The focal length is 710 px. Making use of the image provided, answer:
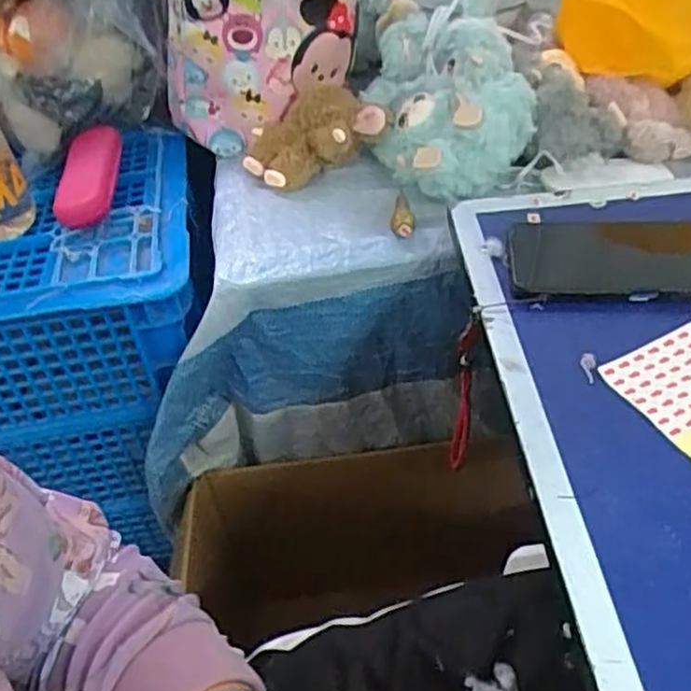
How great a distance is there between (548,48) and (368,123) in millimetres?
196

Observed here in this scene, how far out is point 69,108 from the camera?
0.67m

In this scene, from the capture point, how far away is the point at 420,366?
65.8 cm

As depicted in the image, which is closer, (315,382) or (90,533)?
(90,533)

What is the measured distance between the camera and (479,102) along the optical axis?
0.61 m

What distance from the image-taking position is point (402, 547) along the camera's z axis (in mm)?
787

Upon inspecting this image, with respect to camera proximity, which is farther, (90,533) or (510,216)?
(510,216)

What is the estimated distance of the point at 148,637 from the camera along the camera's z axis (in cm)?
33.8

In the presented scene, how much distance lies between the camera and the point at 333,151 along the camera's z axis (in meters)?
0.65

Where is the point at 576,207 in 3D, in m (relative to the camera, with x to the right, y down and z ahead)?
(0.184, -0.109, 0.566)

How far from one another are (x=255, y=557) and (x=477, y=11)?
1.990 ft

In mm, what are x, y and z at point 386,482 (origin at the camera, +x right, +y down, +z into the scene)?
(44, 149, 762)

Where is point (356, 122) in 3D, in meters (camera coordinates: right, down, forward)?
(0.010, -0.204, 0.655)

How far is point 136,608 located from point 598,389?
0.29m

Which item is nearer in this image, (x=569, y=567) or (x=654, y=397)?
(x=569, y=567)

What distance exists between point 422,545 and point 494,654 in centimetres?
38.4

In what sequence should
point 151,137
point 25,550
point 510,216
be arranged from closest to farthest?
1. point 25,550
2. point 510,216
3. point 151,137

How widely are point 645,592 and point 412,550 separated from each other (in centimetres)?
46.0

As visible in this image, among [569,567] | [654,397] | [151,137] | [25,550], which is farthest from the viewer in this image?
[151,137]

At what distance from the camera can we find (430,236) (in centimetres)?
59.7

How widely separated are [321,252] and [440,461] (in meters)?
0.28

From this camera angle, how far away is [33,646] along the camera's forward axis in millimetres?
335

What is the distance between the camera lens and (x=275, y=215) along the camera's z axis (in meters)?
0.63
